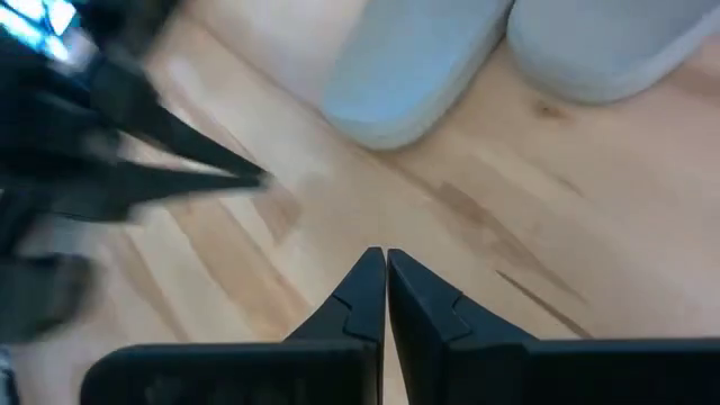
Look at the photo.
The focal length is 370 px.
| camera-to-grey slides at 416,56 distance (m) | 0.197 |
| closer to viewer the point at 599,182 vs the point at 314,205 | point at 599,182 |
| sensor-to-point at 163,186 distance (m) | 0.174 |
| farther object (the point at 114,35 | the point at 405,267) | point at 114,35 |
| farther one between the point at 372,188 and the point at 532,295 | point at 372,188 |
